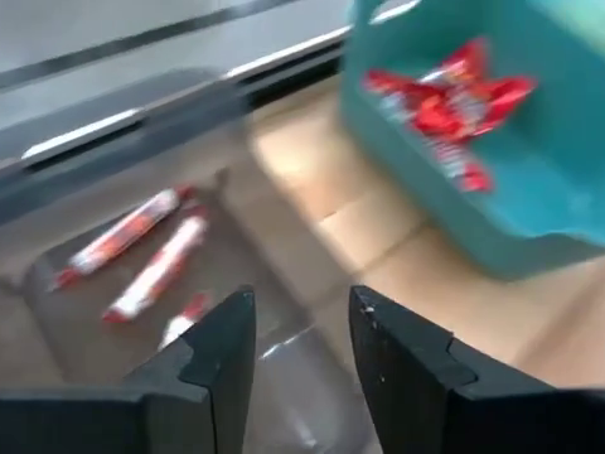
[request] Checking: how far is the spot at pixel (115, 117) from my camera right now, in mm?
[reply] around 177 millimeters
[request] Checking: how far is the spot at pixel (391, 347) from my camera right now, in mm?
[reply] around 79 millimeters
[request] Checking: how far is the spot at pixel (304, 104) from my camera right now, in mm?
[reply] around 305 millimeters
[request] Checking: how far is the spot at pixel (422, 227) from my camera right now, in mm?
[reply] around 274 millimeters
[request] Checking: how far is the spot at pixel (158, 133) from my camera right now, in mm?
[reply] around 193 millimeters
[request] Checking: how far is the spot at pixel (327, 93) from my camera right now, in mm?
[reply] around 315 millimeters
